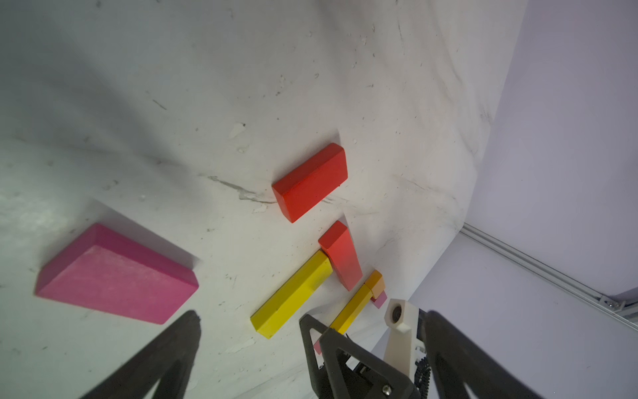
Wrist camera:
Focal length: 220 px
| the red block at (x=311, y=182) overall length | 61 mm. |
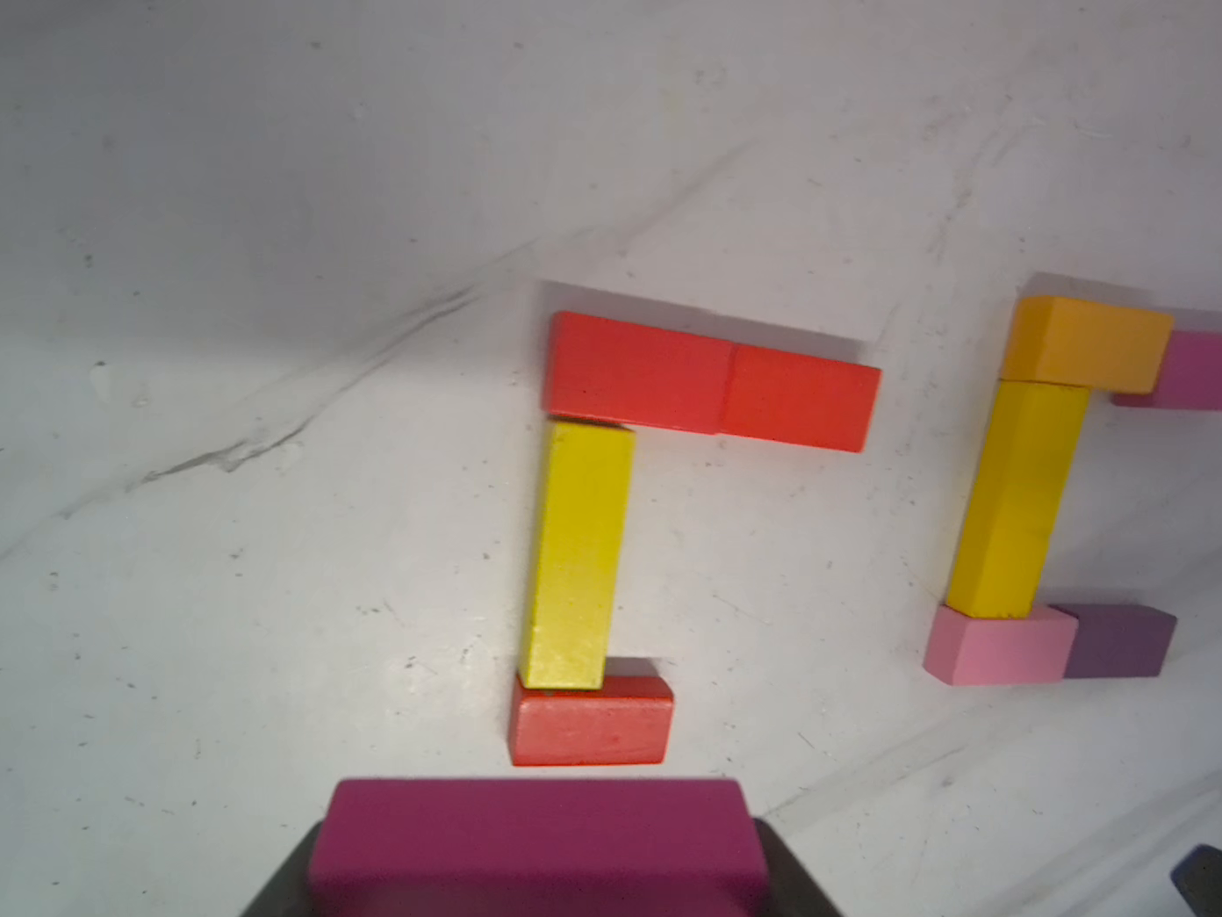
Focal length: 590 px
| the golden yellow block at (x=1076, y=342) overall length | 63 mm. |
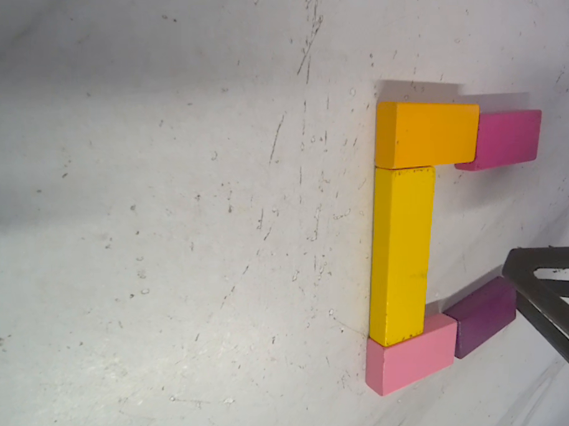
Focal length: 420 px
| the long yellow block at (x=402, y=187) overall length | 89 mm. |
